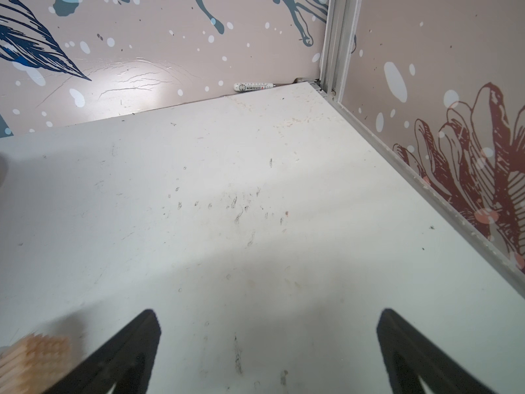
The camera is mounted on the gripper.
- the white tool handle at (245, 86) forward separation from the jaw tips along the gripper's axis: 435 millimetres
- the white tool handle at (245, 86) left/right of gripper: left
